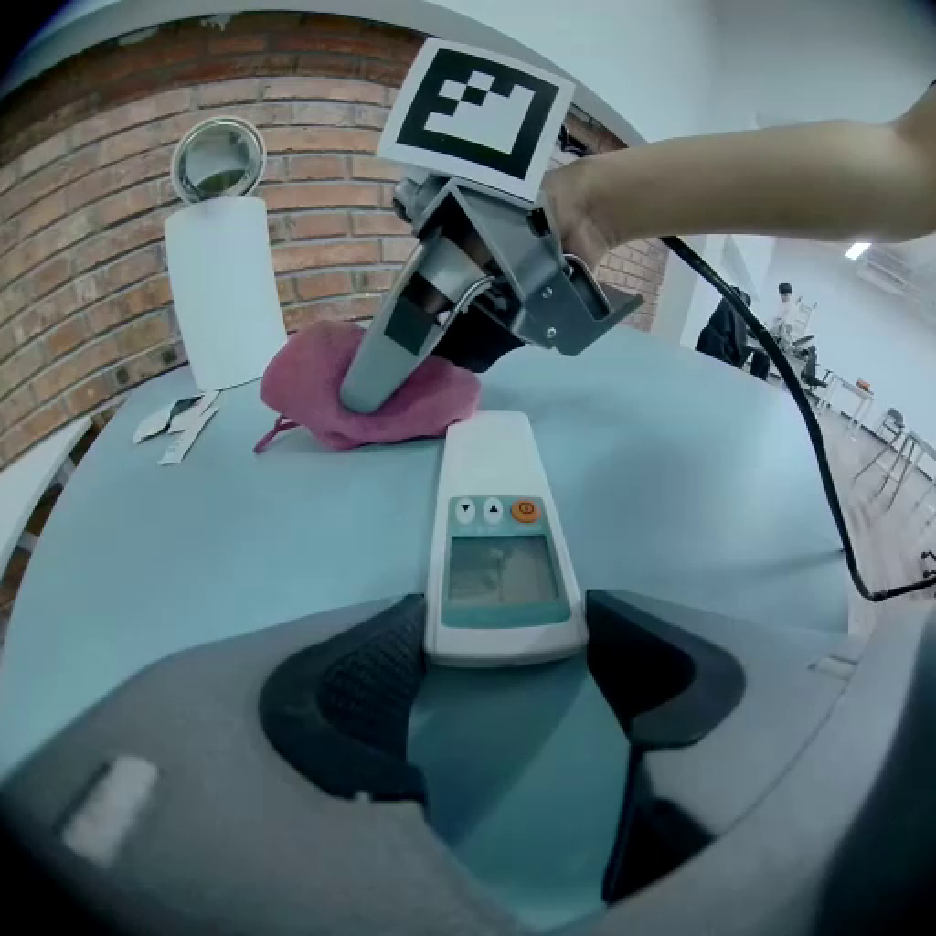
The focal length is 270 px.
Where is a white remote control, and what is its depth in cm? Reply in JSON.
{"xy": [501, 538], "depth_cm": 10.2}
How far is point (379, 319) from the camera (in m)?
0.11
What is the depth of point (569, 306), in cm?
13.6
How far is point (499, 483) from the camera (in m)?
0.12
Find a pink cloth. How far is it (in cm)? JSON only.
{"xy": [309, 375], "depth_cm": 14.1}
